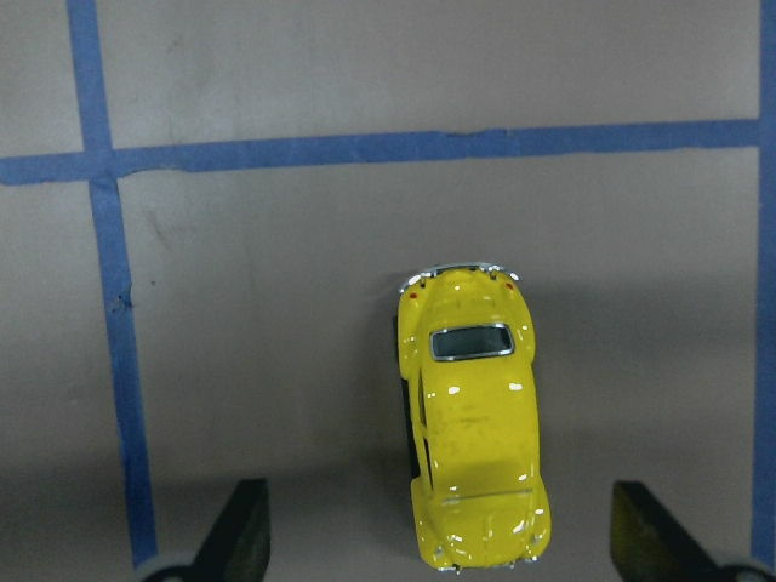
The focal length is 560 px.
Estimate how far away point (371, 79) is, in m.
0.193
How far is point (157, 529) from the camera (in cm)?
21.2
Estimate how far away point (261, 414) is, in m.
0.207
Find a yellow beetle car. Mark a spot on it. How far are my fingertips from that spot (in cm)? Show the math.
Where the fingertips would meet: at (434, 494), depth ≈ 16.0 cm
Yellow beetle car: at (464, 327), depth ≈ 17.2 cm
Ahead = object depth − fingertip depth = 17.2 − 16.0 = 1.2 cm
Right of the fingertips ≈ 1.0 cm
Down from the fingertips ≈ -4.7 cm
Total distance = √(ahead² + right² + down²) = √(1.2² + 1.0² + (-4.7)²) = 5.0 cm
